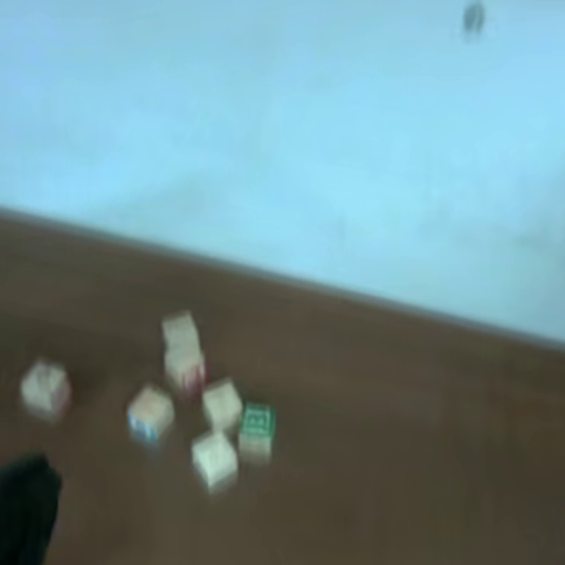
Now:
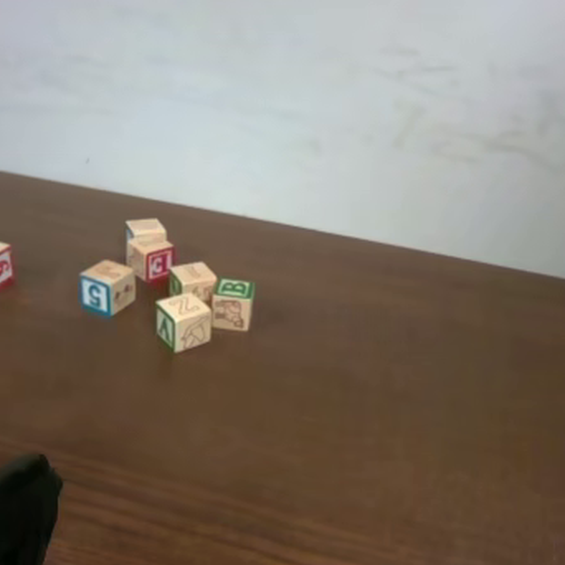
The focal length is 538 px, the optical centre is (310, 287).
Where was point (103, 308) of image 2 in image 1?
[148, 436]
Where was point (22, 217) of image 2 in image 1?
[71, 297]
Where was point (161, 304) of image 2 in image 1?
[195, 449]
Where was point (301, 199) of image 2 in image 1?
[327, 266]
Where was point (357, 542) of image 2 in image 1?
out of view
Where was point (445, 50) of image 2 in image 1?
[475, 163]
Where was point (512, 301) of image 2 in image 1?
[517, 391]
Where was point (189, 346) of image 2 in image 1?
[219, 480]
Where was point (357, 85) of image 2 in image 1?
[383, 184]
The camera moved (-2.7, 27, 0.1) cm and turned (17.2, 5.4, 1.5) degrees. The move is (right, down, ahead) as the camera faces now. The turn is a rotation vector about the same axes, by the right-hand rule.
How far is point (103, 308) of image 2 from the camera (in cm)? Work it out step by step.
In image 1: (148, 436)
Lens distortion: small
With the camera's turn undone = (148, 436) rotated by (-17.2, -5.4, -1.5) degrees = (68, 648)
Disparity in y = 648 - 308 = 340 px
Pixels from centre = 648 - 287 = 361 px
Depth = (focal length * move down - pixels from centre * move ahead) / disparity = (538 * 27 - 361 * 0.1) / 340 = (14526 - 36.1) / 340 = 14489.9 / 340 = 42.6 cm
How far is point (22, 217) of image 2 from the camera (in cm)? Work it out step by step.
In image 1: (71, 297)
Lens distortion: small
With the camera's turn undone = (71, 297) rotated by (-17.2, -5.4, -1.5) degrees = (-6, 477)
Disparity in y = 477 - 217 = 260 px
Pixels from centre = 477 - 287 = 190 px
Depth = (focal length * move down - pixels from centre * move ahead) / disparity = (538 * 27 - 190 * 0.1) / 260 = (14526 - 19) / 260 = 14507 / 260 = 55.8 cm
